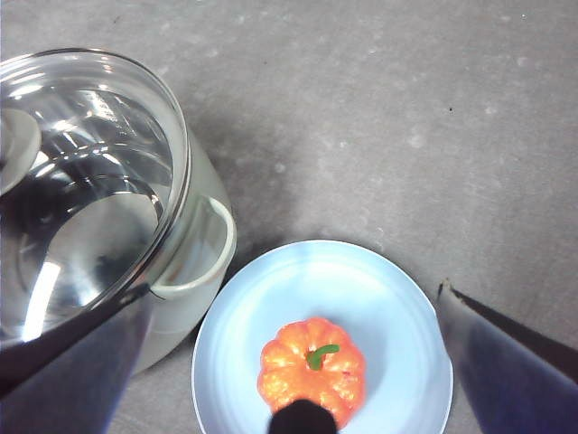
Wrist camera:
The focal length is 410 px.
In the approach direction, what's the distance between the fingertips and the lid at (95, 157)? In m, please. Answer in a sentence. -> The forward offset of the lid at (95, 157) from the gripper's fingertips along the approach axis is 0.26m.
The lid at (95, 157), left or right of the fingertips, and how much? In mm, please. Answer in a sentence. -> Compared with the fingertips, the lid at (95, 157) sits off to the side by 188mm to the left.
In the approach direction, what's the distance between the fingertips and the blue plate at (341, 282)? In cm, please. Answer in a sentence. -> Along the tool axis, the blue plate at (341, 282) sits beyond the tool tip by 20cm.
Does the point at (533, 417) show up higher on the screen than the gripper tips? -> No.
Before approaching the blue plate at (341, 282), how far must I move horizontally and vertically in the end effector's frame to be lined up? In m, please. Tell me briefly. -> Go 0.04m to the right and 0.11m down.
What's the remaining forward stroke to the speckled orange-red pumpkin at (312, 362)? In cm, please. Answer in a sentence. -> Looking down the gripper's axis, the fingertips are behind the speckled orange-red pumpkin at (312, 362) by 11cm.
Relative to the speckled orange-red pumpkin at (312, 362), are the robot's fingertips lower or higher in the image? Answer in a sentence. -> In the image, the robot's fingertips appear higher than the speckled orange-red pumpkin at (312, 362).
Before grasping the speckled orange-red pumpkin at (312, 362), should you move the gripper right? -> yes
